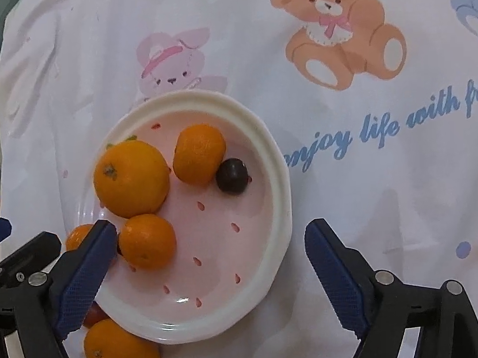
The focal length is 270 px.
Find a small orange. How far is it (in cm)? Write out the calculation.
Position in the image: (131, 176)
Edges: (123, 141), (138, 214)
Size in the image = √((138 - 123)² + (214 - 141)²) = 75 px
Physical size ≈ 5.7 cm
Depth = focal length × physical size / size in the image = 270 × 5.7 / 75 = 20.5 cm
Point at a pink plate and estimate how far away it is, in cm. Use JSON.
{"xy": [232, 241], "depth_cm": 18.7}
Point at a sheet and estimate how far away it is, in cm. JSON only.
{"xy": [389, 14], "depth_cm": 17.3}
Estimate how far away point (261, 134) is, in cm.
17.8
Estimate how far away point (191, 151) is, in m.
0.19
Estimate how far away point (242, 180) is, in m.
0.19
